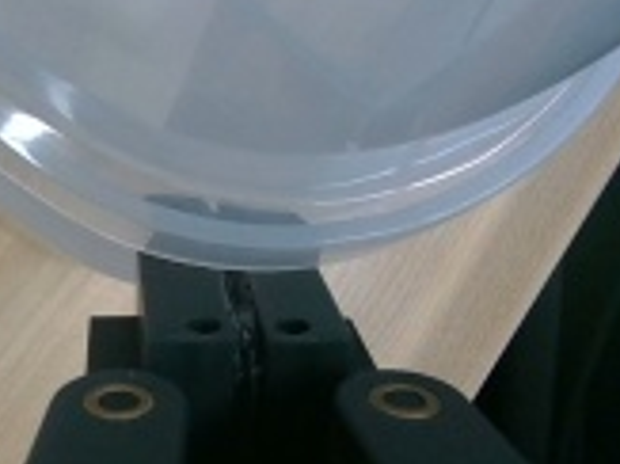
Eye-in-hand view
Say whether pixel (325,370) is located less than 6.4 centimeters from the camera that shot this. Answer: nope
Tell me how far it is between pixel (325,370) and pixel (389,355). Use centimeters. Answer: 15.4 centimeters
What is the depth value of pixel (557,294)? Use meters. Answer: 0.292 meters
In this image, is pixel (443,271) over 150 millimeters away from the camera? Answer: yep
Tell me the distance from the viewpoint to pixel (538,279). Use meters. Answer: 0.259 meters
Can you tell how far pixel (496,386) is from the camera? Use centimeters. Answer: 29.6 centimeters
